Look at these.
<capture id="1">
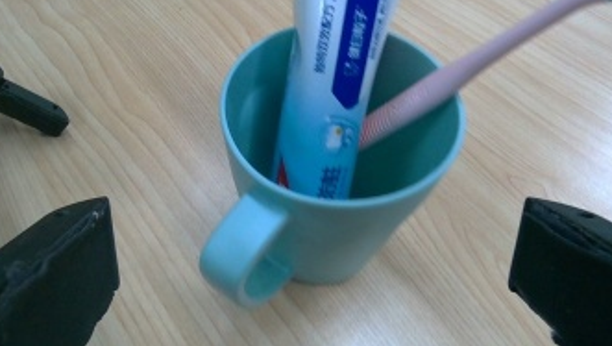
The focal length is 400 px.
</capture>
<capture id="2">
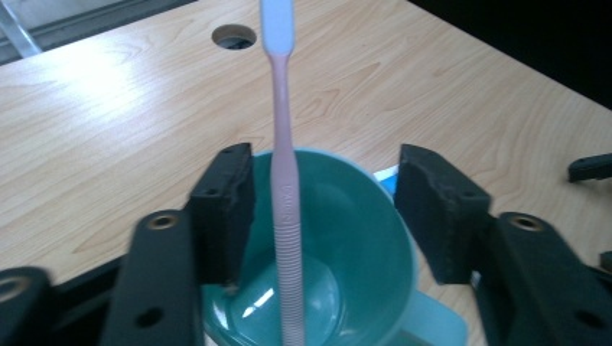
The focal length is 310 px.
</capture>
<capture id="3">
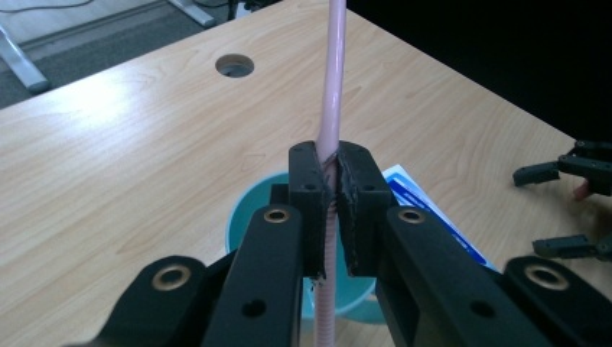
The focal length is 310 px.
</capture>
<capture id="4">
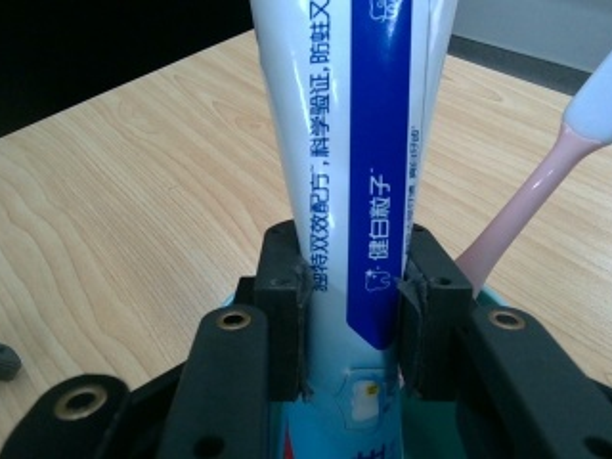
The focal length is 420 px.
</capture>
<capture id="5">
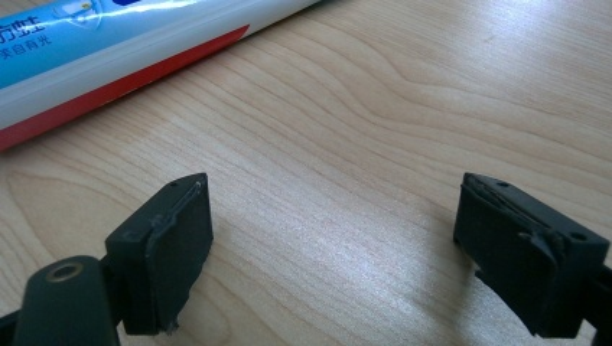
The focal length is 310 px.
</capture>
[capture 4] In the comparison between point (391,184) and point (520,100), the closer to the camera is point (391,184).
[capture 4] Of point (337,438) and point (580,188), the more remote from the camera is point (580,188).
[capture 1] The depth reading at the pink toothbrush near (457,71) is 14.1 centimetres.
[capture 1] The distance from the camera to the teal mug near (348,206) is 12.3 centimetres.
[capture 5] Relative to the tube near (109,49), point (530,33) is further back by 3.8 centimetres.
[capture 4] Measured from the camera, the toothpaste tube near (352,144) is 7.2 centimetres away.
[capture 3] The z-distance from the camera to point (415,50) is 48.3 centimetres.
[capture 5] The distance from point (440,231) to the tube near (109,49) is 13.3 centimetres.
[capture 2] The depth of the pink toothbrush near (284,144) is 12.5 centimetres.
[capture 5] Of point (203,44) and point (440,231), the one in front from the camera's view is point (440,231).
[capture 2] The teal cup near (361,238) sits 16.1 centimetres from the camera.
